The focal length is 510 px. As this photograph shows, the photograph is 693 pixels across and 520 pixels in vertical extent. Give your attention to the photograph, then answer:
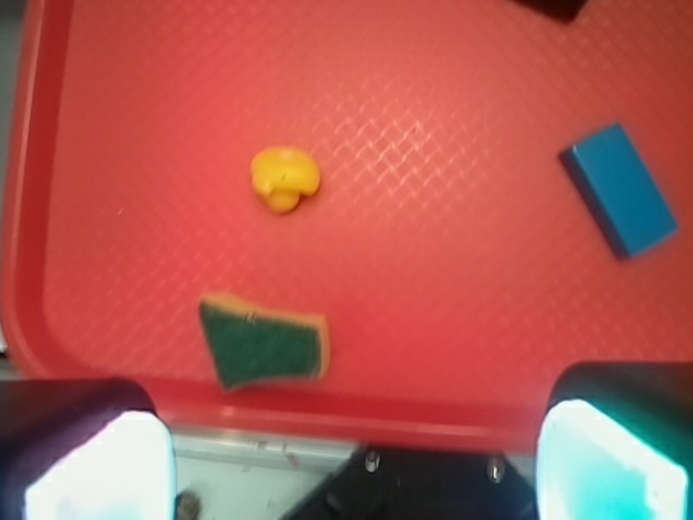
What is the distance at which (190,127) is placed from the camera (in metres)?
0.252

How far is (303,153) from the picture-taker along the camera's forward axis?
236mm

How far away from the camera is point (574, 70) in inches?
9.79

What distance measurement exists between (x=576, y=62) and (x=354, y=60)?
0.368 feet

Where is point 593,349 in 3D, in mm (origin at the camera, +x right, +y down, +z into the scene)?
(120, 44, 248)

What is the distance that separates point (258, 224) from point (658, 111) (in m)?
0.209

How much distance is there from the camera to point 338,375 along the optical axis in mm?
250

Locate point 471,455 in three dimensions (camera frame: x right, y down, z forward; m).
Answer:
(0.057, 0.090, 0.236)

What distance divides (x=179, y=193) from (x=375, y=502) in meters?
0.173

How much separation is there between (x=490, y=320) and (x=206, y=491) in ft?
0.552

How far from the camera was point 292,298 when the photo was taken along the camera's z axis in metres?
0.252

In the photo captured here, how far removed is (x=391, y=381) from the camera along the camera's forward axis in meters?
0.250

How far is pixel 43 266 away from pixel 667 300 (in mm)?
312

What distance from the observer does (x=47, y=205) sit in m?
0.251

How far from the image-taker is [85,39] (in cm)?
25.1

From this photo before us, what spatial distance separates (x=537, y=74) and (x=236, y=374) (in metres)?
0.204

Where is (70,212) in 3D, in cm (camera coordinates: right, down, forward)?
(-14.1, -2.4, 25.2)

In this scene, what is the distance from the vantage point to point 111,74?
25.1 cm
